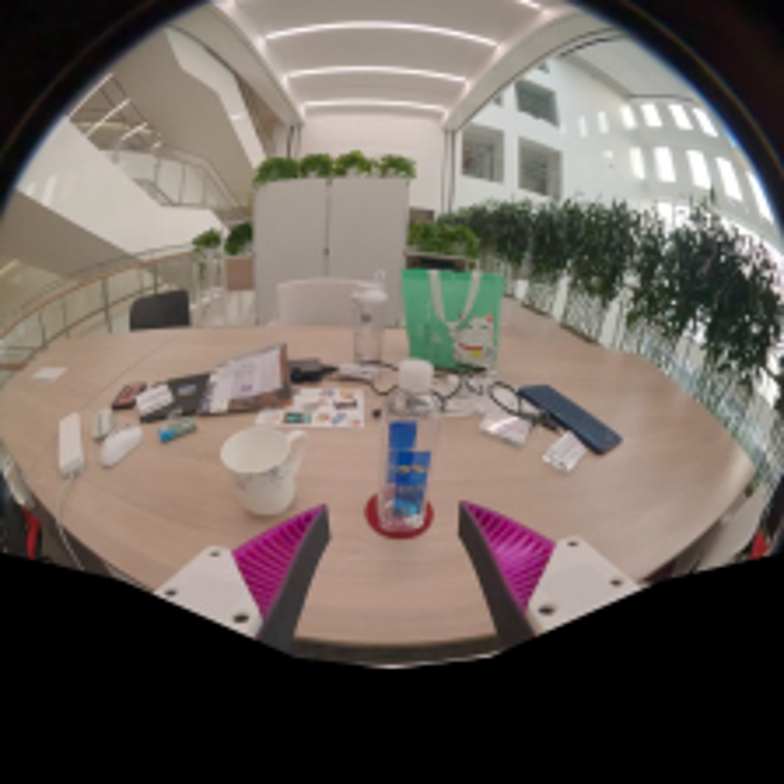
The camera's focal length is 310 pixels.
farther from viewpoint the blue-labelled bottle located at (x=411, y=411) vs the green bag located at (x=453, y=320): the green bag
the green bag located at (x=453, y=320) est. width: 237 mm
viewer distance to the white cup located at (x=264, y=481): 314 mm
